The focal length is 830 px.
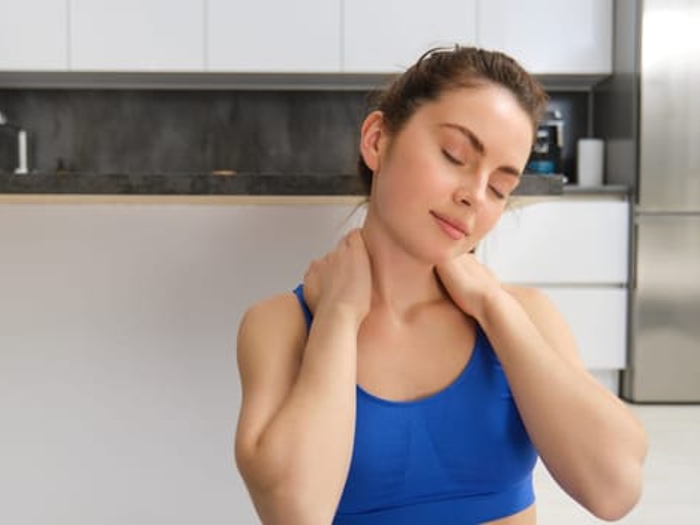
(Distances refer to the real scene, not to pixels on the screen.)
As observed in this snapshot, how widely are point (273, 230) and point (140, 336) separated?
0.99ft

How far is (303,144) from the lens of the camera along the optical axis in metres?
4.02

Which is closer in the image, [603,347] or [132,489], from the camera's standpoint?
[132,489]

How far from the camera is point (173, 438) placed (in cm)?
146

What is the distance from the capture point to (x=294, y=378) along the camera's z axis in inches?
35.5

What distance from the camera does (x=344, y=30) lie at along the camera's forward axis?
11.9ft

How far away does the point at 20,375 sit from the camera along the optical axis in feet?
4.73

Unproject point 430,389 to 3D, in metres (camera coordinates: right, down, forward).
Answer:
(0.09, 0.14, 0.92)

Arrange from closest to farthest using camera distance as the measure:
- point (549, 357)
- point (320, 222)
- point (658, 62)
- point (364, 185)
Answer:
point (549, 357) → point (364, 185) → point (320, 222) → point (658, 62)

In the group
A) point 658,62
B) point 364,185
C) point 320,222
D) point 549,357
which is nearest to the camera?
point 549,357

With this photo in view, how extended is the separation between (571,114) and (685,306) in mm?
1105

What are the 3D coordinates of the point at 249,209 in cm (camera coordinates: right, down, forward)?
(-17, -9, 143)

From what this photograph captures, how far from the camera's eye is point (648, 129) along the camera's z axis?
349cm

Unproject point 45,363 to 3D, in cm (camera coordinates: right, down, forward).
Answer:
(-53, 18, 144)

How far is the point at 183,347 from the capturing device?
4.74 ft

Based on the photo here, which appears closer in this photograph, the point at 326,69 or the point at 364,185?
the point at 364,185

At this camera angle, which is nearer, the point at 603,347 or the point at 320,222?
the point at 320,222

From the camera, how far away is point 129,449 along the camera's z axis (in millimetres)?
1458

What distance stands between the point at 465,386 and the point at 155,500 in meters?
0.78

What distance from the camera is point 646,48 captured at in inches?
136

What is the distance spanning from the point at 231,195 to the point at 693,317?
9.45 ft

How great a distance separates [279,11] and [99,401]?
2542 millimetres

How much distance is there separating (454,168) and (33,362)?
921 millimetres
